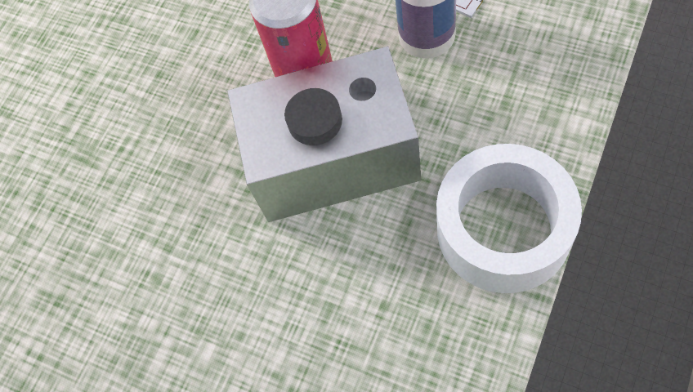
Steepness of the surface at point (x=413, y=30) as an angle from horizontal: 90 degrees
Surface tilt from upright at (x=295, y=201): 0 degrees
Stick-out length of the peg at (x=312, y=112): 14 millimetres
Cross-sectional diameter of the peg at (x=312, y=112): 44 millimetres
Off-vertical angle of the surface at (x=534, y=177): 0 degrees
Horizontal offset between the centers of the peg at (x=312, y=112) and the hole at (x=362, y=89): 46 millimetres
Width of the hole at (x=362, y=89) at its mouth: 22 millimetres
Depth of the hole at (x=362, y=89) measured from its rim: 21 millimetres
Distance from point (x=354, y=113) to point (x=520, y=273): 178 millimetres
